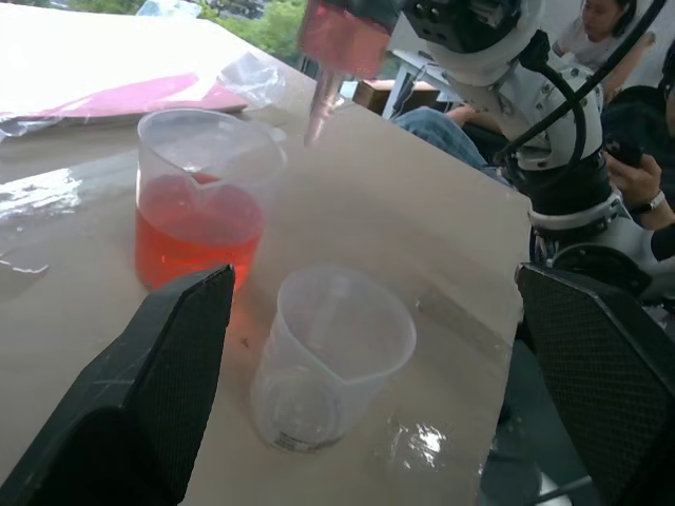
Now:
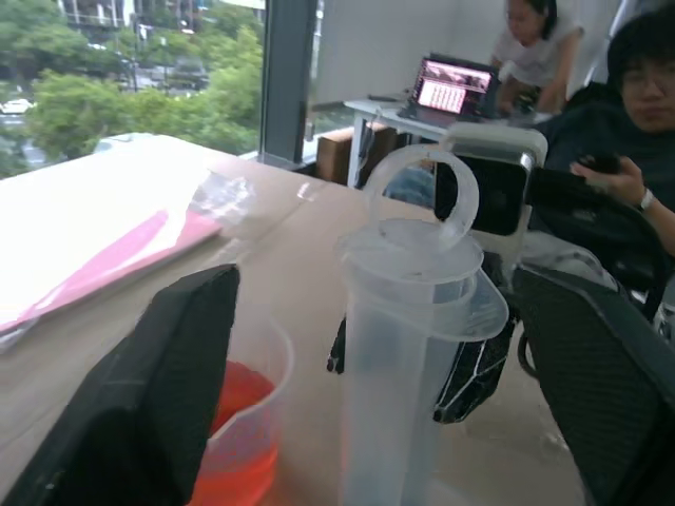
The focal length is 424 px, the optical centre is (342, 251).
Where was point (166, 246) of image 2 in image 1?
[192, 99]
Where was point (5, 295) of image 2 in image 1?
[36, 90]
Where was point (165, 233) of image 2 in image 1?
[192, 90]
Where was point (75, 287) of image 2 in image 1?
[100, 103]
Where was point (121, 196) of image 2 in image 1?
[159, 54]
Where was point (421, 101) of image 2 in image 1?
hidden
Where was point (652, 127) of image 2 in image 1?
out of view
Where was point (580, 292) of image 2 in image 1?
on the gripper
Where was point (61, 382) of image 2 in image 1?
[72, 169]
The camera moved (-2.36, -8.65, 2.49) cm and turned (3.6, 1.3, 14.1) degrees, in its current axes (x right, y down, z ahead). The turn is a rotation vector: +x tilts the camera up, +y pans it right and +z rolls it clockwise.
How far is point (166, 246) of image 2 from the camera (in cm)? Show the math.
Same point in image 1: (192, 99)
Lens distortion: small
Without the rotation = (192, 99) rotated by (-3.6, -1.3, -14.1) degrees = (155, 169)
Disparity in y = 169 - 246 = -77 px
Pixels from centre = 169 - 251 = -82 px
Depth = (focal length · move down - pixels from centre · move ahead) / disparity = (424 · (-8.65) - (-82) · 2.49) / (-77) = (-3667.6 - (-204.18)) / (-77) = -3463.42 / (-77) = 45.0 cm
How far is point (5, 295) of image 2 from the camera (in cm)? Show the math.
Same point in image 1: (36, 90)
Lens distortion: too large to triangulate
Estimated depth ≈ 35.0 cm
